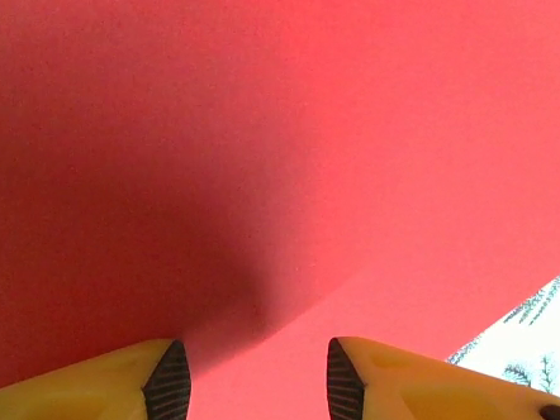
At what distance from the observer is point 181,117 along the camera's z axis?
0.079 metres

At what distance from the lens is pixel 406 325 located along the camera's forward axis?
0.417 feet

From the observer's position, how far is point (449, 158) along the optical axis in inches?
4.56

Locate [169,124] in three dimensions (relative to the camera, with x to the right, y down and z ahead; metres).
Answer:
(-0.018, -0.014, 0.079)

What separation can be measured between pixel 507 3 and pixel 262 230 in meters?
0.075

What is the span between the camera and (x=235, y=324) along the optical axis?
0.099 metres

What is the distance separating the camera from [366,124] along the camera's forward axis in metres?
0.100

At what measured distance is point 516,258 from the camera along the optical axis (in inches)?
5.64

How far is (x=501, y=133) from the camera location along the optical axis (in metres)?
0.123

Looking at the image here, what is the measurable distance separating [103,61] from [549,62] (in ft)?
0.354

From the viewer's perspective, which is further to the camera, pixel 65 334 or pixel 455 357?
pixel 455 357

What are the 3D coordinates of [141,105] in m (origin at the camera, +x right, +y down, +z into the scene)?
(-0.022, -0.016, 0.075)

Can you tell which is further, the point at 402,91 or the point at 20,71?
the point at 402,91

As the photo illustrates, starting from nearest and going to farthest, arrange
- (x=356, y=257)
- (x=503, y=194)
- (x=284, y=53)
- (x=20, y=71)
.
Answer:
(x=20, y=71) < (x=284, y=53) < (x=356, y=257) < (x=503, y=194)

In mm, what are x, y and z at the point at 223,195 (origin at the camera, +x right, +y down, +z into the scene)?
(-10, -3, 88)

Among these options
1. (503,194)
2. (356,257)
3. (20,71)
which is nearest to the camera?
(20,71)

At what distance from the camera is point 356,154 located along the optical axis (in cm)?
10.1

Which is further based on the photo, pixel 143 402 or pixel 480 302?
pixel 480 302

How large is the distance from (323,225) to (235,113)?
0.105ft

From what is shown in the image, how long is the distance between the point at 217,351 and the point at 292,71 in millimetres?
56

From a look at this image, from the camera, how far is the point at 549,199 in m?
0.142

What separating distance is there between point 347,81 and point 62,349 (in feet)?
0.230
